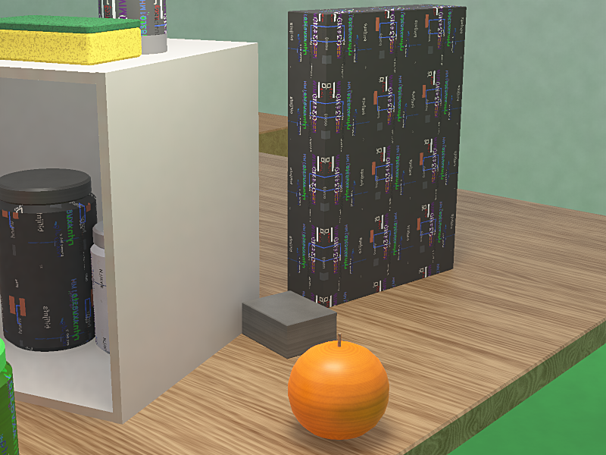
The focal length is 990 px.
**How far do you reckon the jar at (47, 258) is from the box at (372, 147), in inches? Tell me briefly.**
Just about 13.5 inches.

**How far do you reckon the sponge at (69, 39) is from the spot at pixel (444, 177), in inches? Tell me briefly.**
Just about 19.2 inches.

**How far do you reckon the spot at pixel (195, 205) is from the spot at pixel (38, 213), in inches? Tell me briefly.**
Just about 5.2 inches.

